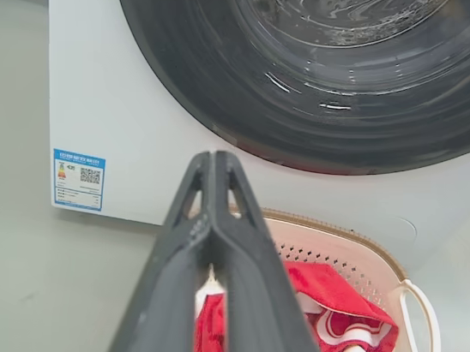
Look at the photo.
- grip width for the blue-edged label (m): 0.070
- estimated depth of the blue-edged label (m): 0.570
